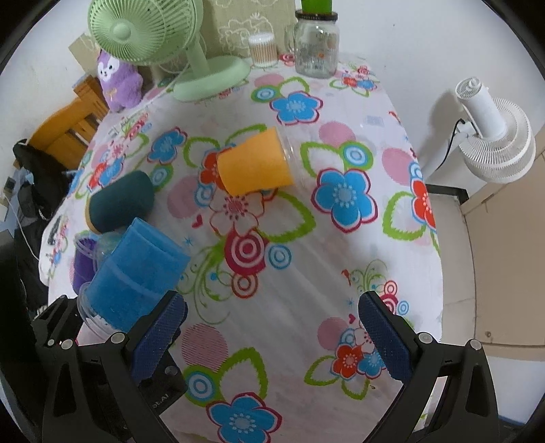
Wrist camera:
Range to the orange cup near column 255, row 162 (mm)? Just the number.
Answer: 199
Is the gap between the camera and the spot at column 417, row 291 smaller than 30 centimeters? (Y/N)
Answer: Y
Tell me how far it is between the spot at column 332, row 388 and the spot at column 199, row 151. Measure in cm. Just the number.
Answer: 35.4
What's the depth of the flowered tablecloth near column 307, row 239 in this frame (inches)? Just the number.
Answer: 8.9
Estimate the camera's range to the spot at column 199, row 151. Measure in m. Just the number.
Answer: 0.284
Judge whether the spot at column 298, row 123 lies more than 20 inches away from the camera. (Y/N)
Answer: N
